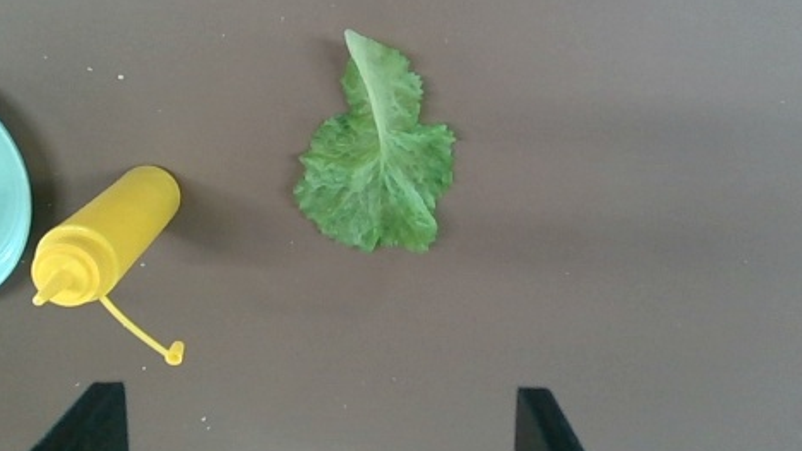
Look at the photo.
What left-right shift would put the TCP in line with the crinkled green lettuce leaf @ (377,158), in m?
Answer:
0.019 m to the right.
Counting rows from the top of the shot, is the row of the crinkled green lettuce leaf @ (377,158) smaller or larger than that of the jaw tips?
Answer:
Smaller.
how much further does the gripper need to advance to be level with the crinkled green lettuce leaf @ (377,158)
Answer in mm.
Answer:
320 mm.
